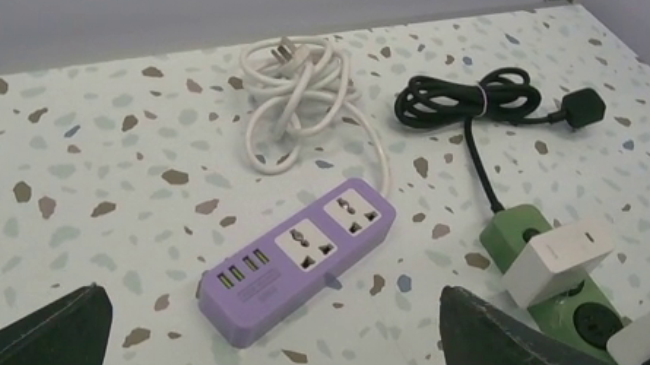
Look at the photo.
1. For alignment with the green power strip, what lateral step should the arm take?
20.6 centimetres right
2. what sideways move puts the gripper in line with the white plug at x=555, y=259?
17.2 centimetres right
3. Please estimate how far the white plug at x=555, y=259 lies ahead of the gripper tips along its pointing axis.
13.7 centimetres
